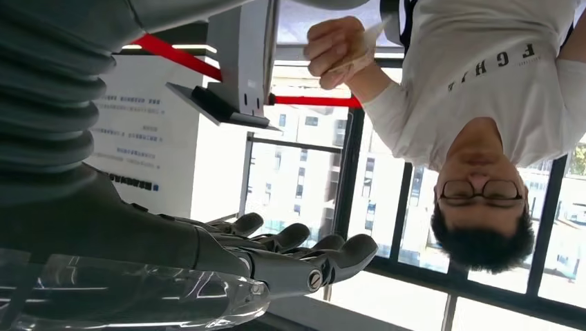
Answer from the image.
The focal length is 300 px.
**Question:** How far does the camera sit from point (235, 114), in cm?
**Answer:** ~115.9 centimeters

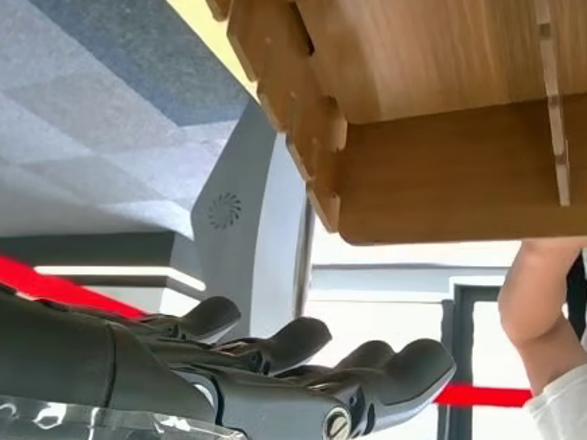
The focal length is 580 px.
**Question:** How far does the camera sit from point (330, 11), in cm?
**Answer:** ~24.0 centimeters

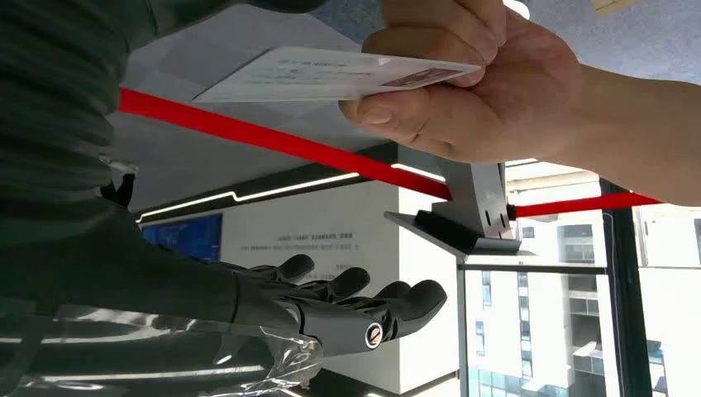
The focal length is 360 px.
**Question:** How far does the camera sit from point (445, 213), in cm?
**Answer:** ~108.1 centimeters

